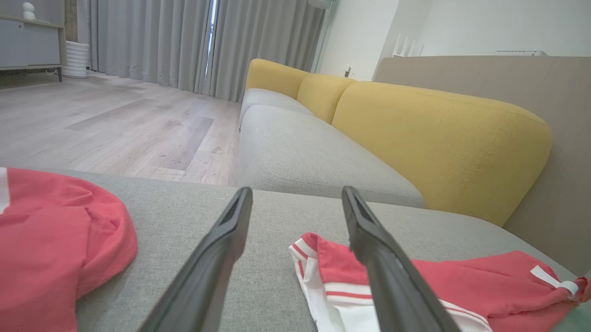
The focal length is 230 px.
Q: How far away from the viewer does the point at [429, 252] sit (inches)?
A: 12.7 inches
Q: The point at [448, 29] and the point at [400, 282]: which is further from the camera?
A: the point at [448, 29]
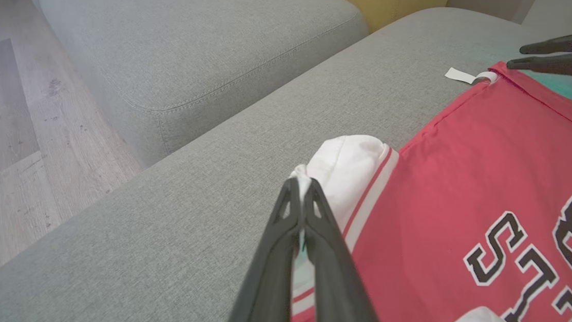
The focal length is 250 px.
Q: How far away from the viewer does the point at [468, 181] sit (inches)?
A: 8.0 inches
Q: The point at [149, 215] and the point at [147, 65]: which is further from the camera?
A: the point at [147, 65]
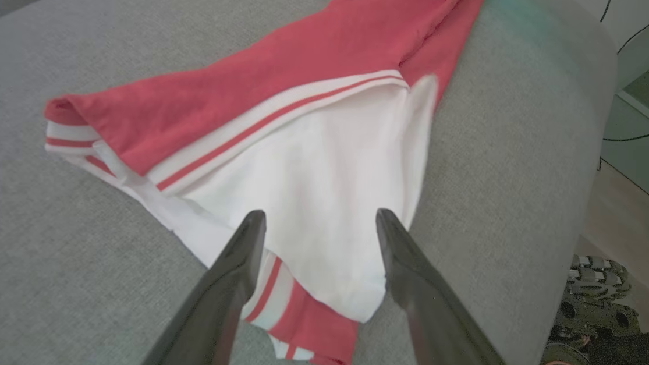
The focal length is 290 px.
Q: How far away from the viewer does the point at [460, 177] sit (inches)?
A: 8.2 inches
